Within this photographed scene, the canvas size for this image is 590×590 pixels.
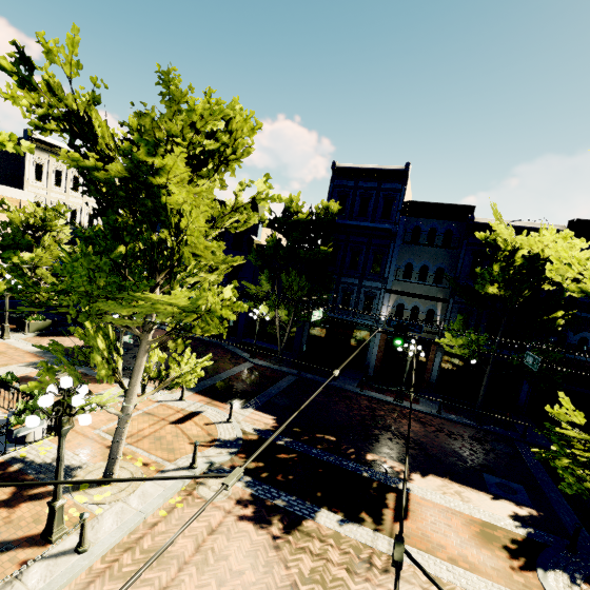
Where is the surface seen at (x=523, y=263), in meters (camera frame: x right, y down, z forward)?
(9.95, -1.32, 15.30)

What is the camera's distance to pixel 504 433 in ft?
57.6

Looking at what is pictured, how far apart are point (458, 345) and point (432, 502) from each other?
1060 centimetres

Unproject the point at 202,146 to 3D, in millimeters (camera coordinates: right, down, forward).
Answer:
(-1751, -2784, 6437)

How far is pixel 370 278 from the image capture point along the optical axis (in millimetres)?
24173

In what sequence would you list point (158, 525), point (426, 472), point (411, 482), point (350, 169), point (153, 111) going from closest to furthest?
point (153, 111)
point (158, 525)
point (411, 482)
point (426, 472)
point (350, 169)

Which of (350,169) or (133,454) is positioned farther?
(350,169)

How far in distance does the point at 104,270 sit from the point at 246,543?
7212 millimetres

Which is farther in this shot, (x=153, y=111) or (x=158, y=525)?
(x=158, y=525)

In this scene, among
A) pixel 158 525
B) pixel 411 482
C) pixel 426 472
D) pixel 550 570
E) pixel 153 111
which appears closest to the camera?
pixel 153 111

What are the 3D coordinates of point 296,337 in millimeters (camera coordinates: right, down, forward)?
(88, 3317, 25806)

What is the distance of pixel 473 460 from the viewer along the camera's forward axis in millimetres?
14327

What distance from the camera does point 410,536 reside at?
9.22 metres

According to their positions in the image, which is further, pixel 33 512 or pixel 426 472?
pixel 426 472

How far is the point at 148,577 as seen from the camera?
663 cm

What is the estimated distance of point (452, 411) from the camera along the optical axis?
64.3 ft

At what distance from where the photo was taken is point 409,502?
35.3ft

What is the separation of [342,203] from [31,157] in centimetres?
2489

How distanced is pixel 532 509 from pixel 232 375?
14397 mm

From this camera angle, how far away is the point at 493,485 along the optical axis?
12.7 metres

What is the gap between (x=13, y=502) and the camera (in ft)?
25.3

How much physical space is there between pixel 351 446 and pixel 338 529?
484 cm

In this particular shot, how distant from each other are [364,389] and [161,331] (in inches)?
644
